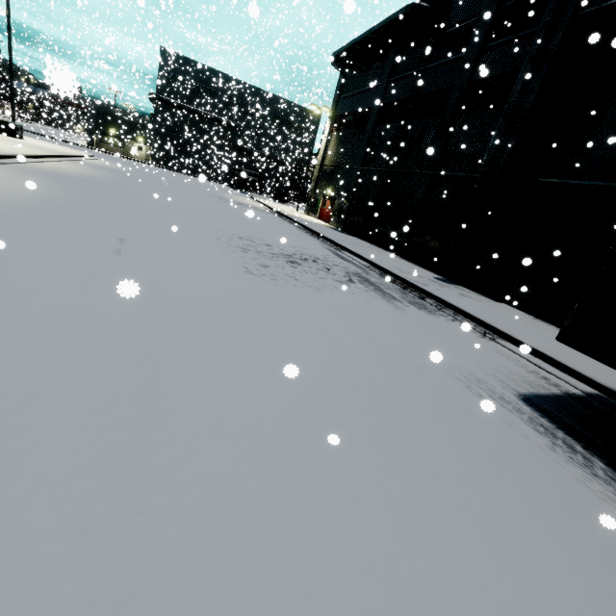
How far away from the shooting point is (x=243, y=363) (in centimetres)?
405

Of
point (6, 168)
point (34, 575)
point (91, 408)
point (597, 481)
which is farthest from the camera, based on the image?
point (6, 168)

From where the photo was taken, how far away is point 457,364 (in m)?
5.99

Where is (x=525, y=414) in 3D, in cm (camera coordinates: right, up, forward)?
(340, -167, 482)

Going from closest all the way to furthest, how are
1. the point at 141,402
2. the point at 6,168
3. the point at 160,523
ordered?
the point at 160,523 → the point at 141,402 → the point at 6,168

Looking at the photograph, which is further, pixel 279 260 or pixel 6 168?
pixel 6 168

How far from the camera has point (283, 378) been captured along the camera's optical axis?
396 cm

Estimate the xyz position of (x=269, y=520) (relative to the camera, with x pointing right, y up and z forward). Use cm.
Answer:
(-28, -155, 225)

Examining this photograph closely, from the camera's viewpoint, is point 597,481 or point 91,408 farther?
point 597,481

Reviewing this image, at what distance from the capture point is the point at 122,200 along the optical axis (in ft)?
41.6

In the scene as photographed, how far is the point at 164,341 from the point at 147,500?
2.21m

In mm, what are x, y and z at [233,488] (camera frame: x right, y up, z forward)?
(-582, -1408, 2402)

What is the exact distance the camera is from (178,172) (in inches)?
1821

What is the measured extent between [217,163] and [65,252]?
1994 inches

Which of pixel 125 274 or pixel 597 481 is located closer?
pixel 597 481

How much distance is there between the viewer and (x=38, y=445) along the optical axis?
2.29 metres

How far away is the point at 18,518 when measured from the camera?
186cm

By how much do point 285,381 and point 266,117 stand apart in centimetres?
5648

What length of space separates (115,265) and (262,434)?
4.93 metres

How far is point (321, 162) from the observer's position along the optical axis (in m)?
30.4

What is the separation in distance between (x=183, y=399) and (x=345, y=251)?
44.8 feet

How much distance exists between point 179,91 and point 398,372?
54945 millimetres

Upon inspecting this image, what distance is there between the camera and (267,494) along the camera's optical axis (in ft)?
7.98
